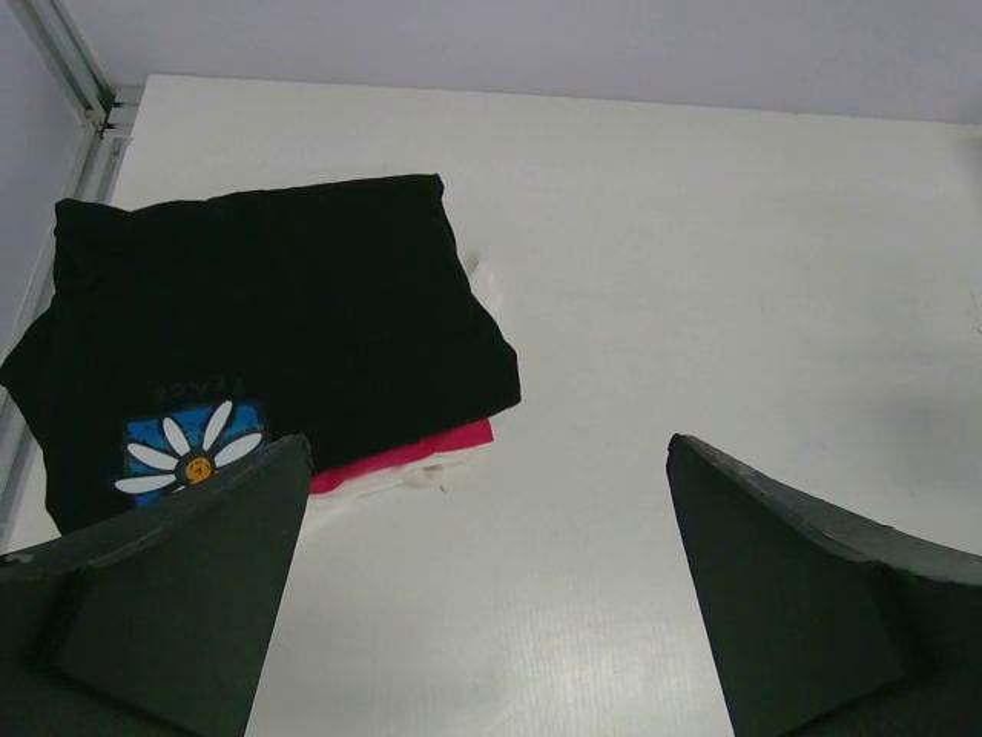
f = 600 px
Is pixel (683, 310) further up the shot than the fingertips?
yes

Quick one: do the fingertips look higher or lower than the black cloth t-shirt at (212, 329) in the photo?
lower

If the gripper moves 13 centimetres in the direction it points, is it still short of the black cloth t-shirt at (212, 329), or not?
yes

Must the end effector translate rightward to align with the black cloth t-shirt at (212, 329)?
no

